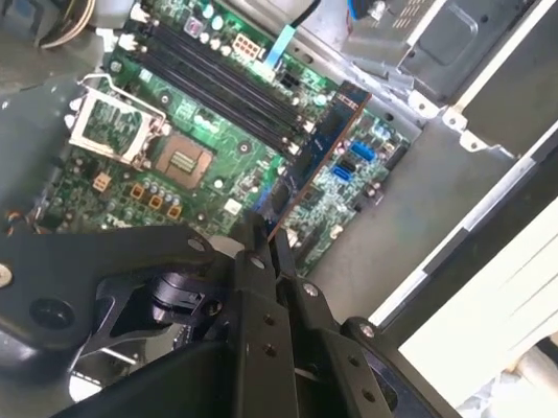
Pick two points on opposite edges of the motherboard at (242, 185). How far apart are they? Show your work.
Real span ~ 24.7 cm
Opposite edges: (86, 91), (333, 241)
Apparent span = sqrt((333 - 86)**2 + (241 - 91)**2) = 289 px
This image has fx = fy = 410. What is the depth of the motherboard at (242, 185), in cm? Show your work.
Distance = focal length * real span / apparent span = 410 * 24.7 / 289 = 35.0 cm
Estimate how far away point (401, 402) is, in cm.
10.0
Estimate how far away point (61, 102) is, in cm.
29.4
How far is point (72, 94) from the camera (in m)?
0.306
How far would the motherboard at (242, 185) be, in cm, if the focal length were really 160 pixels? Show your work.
Distance = focal length * real span / apparent span = 160 * 24.7 / 289 = 13.7 cm
